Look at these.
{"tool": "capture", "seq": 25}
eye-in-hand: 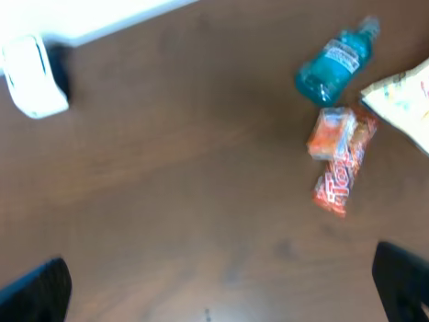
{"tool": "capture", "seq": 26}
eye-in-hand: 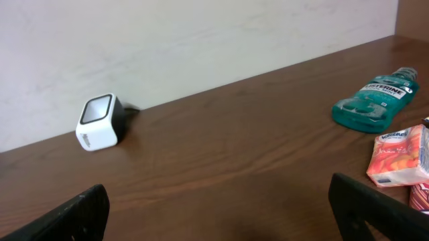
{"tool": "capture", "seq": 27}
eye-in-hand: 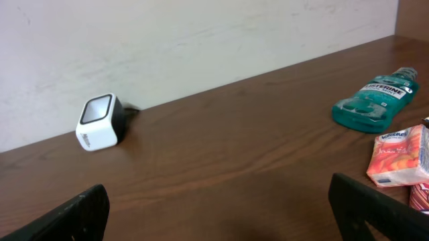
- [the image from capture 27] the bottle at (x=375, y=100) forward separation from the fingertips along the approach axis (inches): 9.3
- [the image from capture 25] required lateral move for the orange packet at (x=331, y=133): right
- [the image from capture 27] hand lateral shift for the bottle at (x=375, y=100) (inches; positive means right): 9.6
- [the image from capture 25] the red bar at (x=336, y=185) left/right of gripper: right
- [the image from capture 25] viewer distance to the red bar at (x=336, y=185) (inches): 17.8
